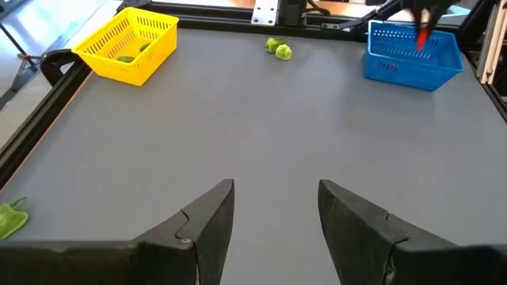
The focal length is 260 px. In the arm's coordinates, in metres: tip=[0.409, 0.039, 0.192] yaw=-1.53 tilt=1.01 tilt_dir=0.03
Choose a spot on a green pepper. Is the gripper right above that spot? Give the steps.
Green pepper: pixel (13, 217)
Going straight down, the gripper lands at: (263, 281)
Gap right in the picture ≈ -0.278 m
Gap up in the picture ≈ 0.057 m
Picture right, in the arm's axes = (cos(yaw), sin(yaw)) = (cos(-1.53), sin(-1.53)) = (0.041, -0.999)
Picture up, in the arm's axes = (-sin(yaw), cos(yaw)) = (0.999, 0.041)
Move = gap right × picture right + gap up × picture up = -0.278 × (0.041, -0.999) + 0.057 × (0.999, 0.041) = (0.046, 0.280) m
Goal = tip + move = (0.409, 0.039) + (0.046, 0.280) = (0.455, 0.319) m
Length of the move = √(0.046² + 0.280²) = 0.284 m
Lined up (within 0.02 m)? 0.284 ≥ 0.02, so no
